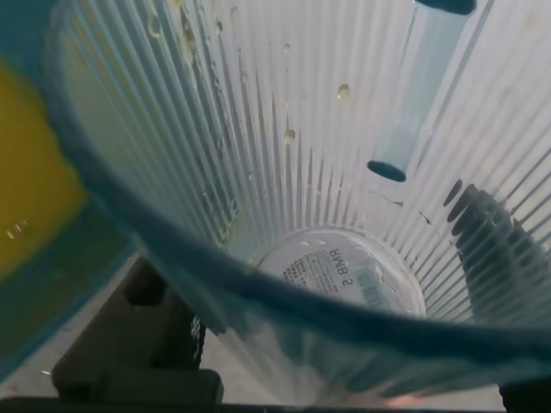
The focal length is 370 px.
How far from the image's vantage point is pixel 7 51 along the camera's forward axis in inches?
8.64

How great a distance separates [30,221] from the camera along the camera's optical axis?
0.21 m

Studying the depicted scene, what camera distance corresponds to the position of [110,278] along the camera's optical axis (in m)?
0.16

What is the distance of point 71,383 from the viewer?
65 mm

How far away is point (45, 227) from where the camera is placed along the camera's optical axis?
8.48 inches

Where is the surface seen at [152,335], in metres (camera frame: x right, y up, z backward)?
(-0.024, -0.025, -0.074)

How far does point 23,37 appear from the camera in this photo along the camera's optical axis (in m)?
0.22

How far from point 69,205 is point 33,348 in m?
0.11

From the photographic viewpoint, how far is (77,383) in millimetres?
65

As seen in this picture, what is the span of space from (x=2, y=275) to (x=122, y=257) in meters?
0.08

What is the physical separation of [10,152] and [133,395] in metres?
0.20

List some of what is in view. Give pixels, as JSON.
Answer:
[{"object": "ribbed blue-green cup", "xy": [324, 218]}]

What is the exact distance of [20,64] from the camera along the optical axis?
223 mm

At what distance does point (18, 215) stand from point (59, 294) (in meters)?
0.08

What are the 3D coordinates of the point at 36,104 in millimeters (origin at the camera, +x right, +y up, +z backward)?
(-138, 59, -229)
